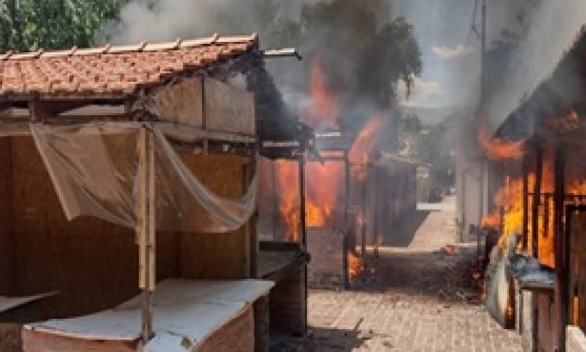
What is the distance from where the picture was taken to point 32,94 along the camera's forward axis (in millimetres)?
5874

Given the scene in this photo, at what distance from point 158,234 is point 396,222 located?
65.5 feet

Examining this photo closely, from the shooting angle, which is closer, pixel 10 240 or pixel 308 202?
pixel 10 240

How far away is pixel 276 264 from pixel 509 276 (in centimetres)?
506

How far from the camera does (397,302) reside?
14301 mm

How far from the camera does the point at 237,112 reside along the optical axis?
8.67 metres

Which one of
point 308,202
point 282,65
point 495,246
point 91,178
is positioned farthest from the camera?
point 282,65

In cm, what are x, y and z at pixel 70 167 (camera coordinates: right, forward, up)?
(-237, 607, 9)

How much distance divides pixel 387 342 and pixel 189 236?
179 inches

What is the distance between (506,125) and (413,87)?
3050cm

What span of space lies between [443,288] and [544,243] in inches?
250

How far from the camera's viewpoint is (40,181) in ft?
31.3

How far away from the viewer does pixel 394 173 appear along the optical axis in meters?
28.1

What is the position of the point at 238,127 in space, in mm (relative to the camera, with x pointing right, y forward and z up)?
(-838, 8696, 744)

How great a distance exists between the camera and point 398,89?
40.8m

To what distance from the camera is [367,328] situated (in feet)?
39.0

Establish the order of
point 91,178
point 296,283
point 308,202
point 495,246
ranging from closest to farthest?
point 91,178 < point 296,283 < point 495,246 < point 308,202

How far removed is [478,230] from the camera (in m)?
18.4

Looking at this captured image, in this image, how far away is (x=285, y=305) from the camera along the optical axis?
11.6 metres

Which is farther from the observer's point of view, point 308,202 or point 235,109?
point 308,202

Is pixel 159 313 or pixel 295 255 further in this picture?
pixel 295 255

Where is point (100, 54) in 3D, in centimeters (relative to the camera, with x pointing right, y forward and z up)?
(-258, 763, 163)

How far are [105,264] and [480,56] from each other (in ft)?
89.5
